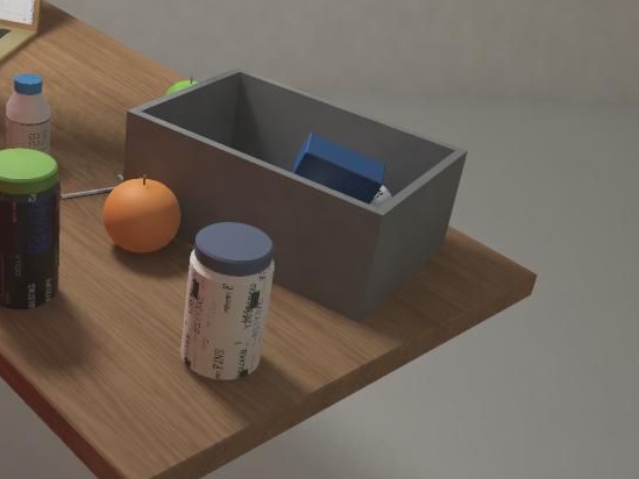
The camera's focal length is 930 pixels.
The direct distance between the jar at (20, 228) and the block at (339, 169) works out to 31.8 centimeters.
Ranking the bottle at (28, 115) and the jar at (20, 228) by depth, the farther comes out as the bottle.
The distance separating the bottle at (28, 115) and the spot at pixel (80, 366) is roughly 35.9 centimeters.
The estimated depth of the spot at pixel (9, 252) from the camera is 79.5 centimeters.
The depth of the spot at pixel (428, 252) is 101.7 centimeters.
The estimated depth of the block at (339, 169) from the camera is 93.4 centimeters.
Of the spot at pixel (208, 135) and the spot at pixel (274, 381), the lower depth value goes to the spot at pixel (274, 381).
